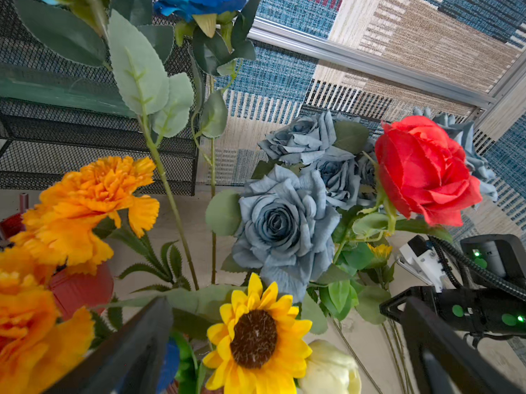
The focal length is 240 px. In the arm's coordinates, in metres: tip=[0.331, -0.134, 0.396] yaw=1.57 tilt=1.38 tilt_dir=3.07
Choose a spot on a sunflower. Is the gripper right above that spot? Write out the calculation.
Sunflower: pixel (259, 336)
Where the gripper would land: (248, 376)
Gap right in the picture: about 0.003 m
Gap up in the picture: about 0.020 m
Picture right, in the arm's axes = (cos(yaw), sin(yaw)) = (cos(1.57), sin(1.57)) = (0.001, 1.000)
Picture up, in the arm's axes = (-sin(yaw), cos(yaw)) = (-1.000, 0.001)
Move = gap right * picture right + gap up * picture up = 0.003 * (0.001, 1.000) + 0.020 * (-1.000, 0.001) = (-0.020, 0.003) m
Target = tip + move = (0.331, -0.134) + (-0.020, 0.003) = (0.311, -0.131) m
Distance to move = sqrt((-0.020)^2 + 0.003^2) = 0.02022 m
Lined up (within 0.02 m)? 0.02022 >= 0.02, so no
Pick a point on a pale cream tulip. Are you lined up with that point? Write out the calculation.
Pale cream tulip: pixel (328, 370)
Where the gripper would land: (248, 376)
Gap right in the picture: about 0.053 m
Gap up in the picture: about 0.006 m
Picture right, in the arm's axes = (cos(yaw), sin(yaw)) = (cos(1.57), sin(1.57)) = (0.001, 1.000)
Picture up, in the arm's axes = (-sin(yaw), cos(yaw)) = (-1.000, 0.001)
Move = gap right * picture right + gap up * picture up = 0.053 * (0.001, 1.000) + 0.006 * (-1.000, 0.001) = (-0.006, 0.053) m
Target = tip + move = (0.331, -0.134) + (-0.006, 0.053) = (0.325, -0.081) m
Distance to move = sqrt((-0.006)^2 + 0.053^2) = 0.053 m
Lined up (within 0.02 m)? 0.053 >= 0.02, so no
